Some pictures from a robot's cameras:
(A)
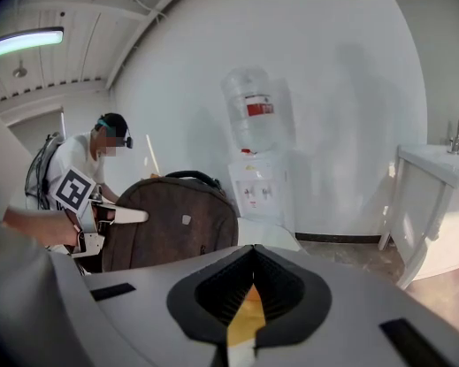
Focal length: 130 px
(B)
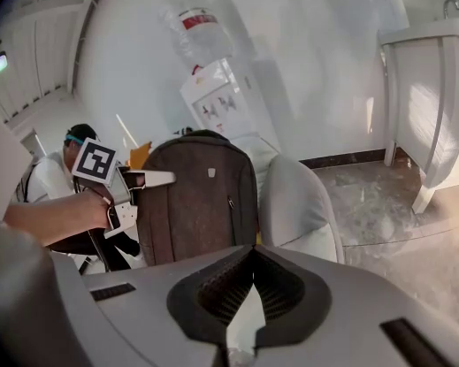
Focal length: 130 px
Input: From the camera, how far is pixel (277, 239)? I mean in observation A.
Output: Close to 23.7 inches.
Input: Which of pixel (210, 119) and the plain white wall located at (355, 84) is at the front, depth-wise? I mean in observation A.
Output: Pretty sure it's the plain white wall located at (355, 84).
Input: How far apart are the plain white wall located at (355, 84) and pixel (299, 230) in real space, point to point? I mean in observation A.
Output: ~44.7 inches
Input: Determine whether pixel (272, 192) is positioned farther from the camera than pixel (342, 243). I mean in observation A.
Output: no
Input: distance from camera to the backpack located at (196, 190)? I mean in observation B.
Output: Somewhere near 11.8 inches.
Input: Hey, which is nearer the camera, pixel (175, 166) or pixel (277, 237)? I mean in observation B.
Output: The closer one is pixel (175, 166).
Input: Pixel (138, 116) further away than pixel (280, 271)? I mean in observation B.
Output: yes
